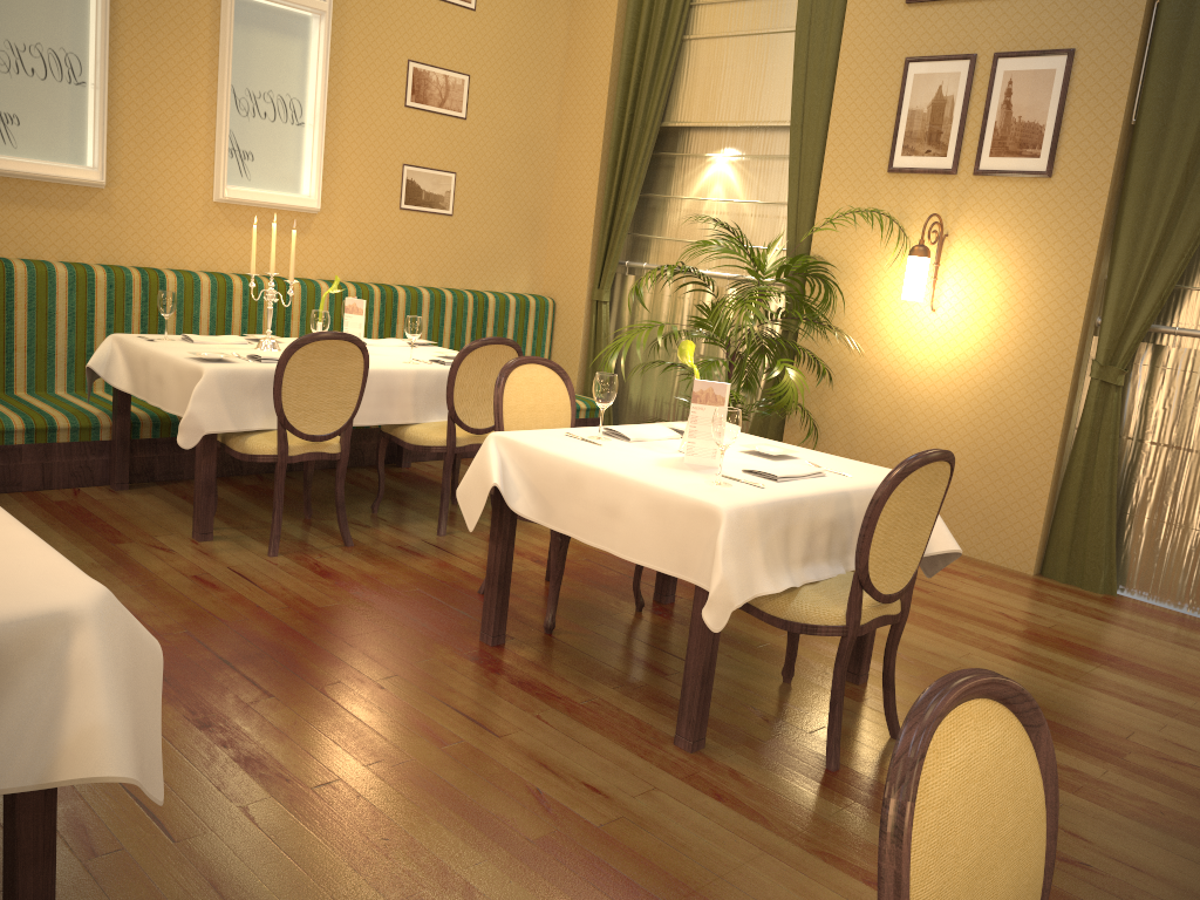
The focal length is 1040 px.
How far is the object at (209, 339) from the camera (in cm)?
504.3
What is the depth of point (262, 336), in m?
5.304
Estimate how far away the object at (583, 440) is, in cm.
355.6
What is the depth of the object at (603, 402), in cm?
360.0
